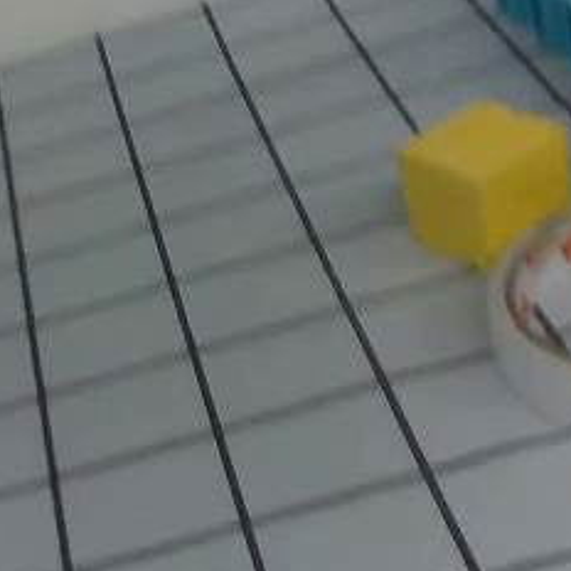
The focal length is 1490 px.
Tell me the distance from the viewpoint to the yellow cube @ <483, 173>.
44.3 centimetres
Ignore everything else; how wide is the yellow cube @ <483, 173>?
5.5 centimetres
